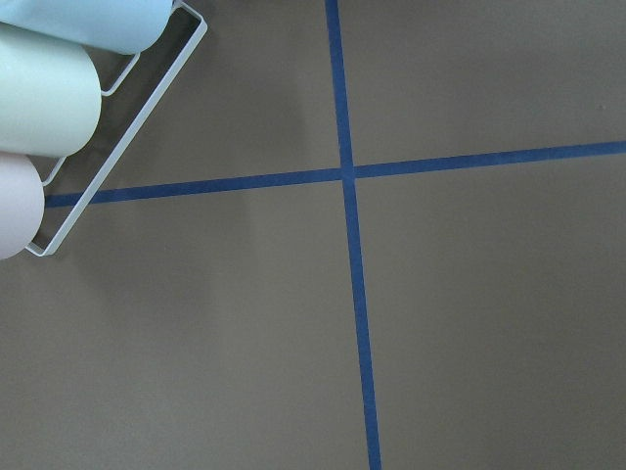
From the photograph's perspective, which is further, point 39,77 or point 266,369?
point 266,369

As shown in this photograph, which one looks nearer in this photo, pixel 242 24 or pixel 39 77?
pixel 39 77

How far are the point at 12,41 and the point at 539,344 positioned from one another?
408 millimetres

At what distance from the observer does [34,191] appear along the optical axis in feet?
0.890

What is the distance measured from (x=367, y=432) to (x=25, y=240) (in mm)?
287

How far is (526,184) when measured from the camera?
0.362 m

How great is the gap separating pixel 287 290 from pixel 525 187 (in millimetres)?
207

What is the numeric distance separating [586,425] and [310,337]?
238mm

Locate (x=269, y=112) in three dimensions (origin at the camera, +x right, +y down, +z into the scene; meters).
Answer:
(-0.035, -0.099, 0.360)

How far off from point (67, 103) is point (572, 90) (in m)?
0.360

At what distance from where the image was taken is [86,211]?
0.365m

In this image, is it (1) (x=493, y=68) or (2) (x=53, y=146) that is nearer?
(2) (x=53, y=146)

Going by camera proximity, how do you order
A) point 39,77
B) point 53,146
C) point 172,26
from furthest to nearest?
1. point 172,26
2. point 53,146
3. point 39,77

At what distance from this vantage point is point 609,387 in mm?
370

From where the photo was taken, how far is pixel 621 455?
37.3cm

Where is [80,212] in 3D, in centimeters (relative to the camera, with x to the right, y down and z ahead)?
(-18.6, -2.0, 36.3)

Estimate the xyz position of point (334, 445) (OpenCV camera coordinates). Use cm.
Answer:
(1.7, 17.0, 37.4)

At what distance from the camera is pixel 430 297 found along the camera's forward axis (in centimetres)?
36.7

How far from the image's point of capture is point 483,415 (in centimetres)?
37.2

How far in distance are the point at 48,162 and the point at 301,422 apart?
0.292 m

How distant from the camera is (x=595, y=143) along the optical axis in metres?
0.360

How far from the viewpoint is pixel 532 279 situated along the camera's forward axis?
1.201 feet

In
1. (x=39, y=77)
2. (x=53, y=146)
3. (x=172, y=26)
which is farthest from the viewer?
(x=172, y=26)
